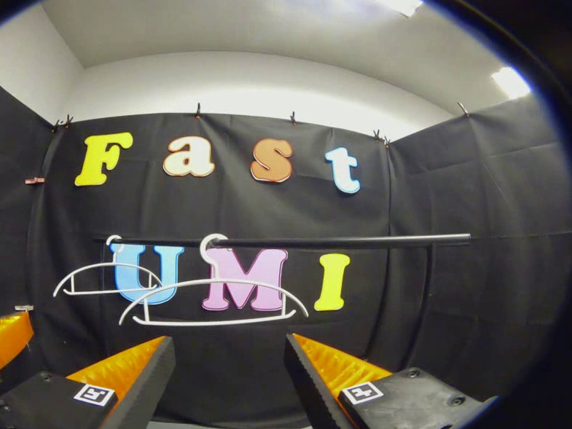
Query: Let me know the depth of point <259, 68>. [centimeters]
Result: 163.8cm
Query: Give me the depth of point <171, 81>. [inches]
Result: 51.5in
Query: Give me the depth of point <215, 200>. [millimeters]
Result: 997mm
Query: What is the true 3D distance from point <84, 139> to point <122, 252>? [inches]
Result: 30.5in
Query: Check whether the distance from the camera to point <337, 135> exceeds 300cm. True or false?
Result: false
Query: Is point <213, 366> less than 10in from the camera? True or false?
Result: false
